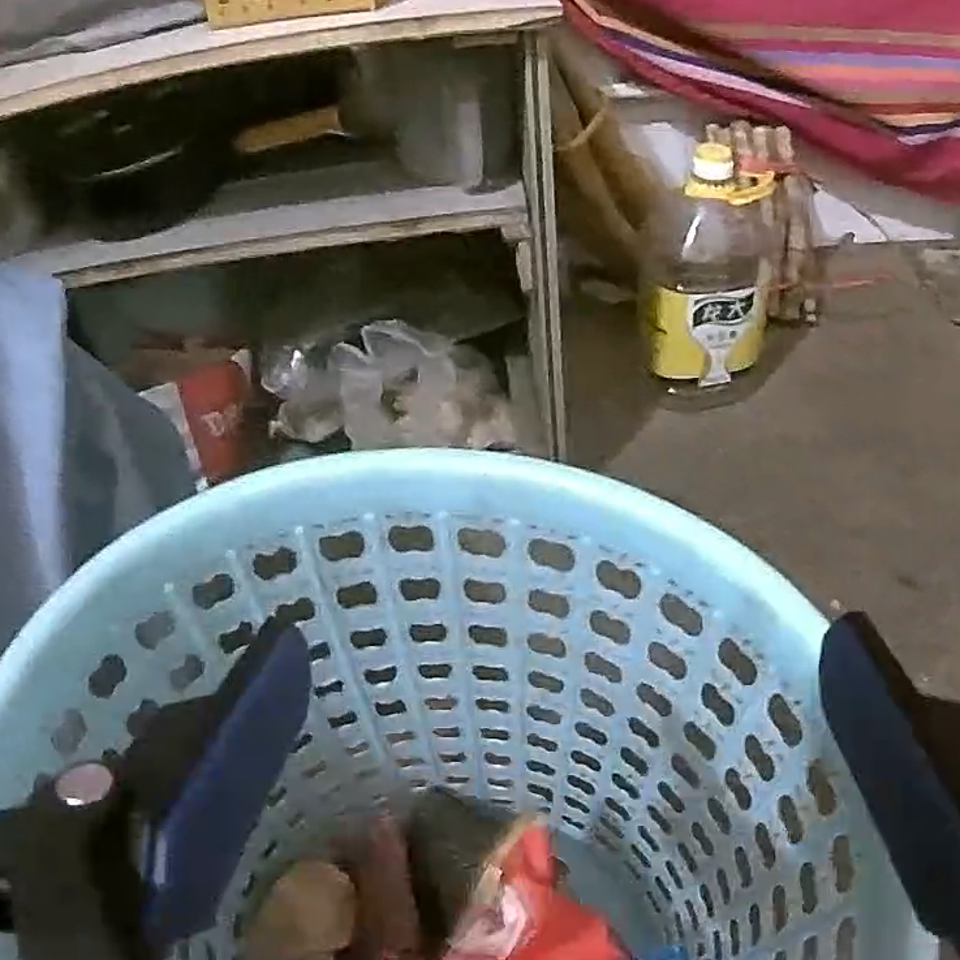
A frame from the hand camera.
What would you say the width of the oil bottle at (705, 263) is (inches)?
The oil bottle at (705, 263): about 6 in.
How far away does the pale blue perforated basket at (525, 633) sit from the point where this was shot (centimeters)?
The depth is 28 cm.
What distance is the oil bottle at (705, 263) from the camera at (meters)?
The oil bottle at (705, 263) sits about 0.93 m away.
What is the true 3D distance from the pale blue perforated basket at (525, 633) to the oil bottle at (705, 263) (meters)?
~0.72 m
